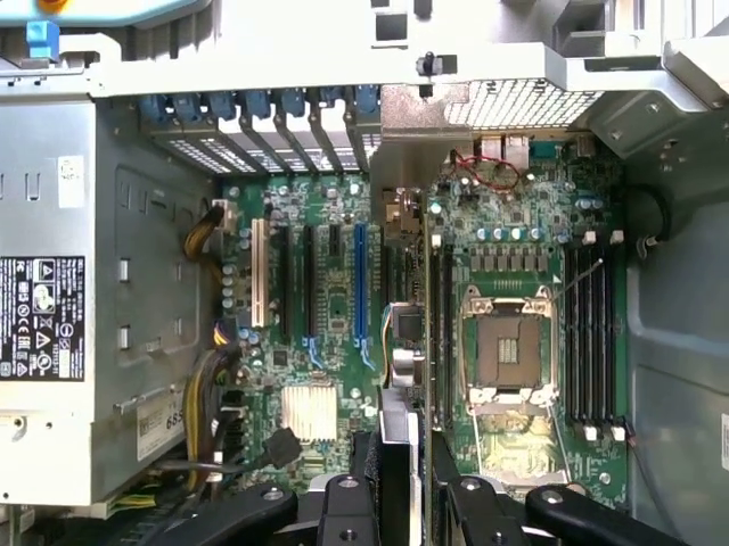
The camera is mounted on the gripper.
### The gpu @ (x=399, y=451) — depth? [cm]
Close to 11.9 centimeters.

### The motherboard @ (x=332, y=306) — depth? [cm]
Close to 36.6 centimeters.

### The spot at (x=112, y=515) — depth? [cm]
Close to 30.5 centimeters.

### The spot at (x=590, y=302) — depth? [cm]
Close to 34.8 centimeters.

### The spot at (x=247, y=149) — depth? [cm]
Close to 30.1 centimeters.

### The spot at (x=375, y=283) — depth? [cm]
Close to 36.2 centimeters.

